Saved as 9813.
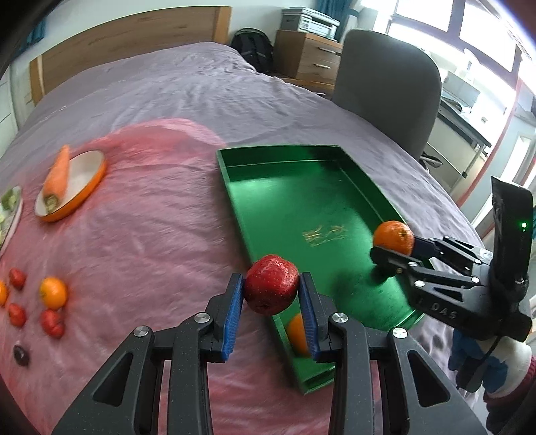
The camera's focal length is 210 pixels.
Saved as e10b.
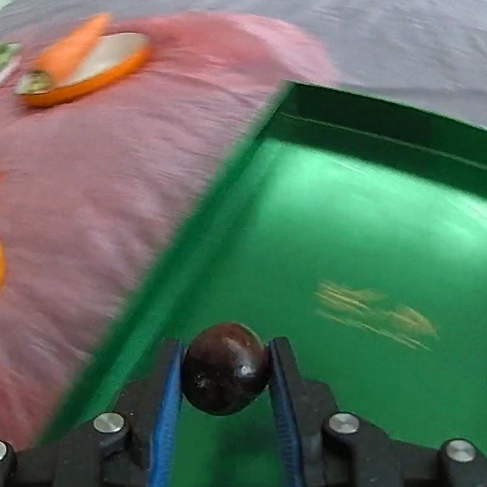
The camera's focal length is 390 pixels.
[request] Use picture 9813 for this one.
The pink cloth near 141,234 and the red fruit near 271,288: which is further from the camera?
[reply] The pink cloth is more distant.
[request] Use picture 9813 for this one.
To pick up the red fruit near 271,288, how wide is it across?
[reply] Looks like 3.1 centimetres.
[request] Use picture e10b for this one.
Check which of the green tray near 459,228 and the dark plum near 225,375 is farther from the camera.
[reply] The green tray.
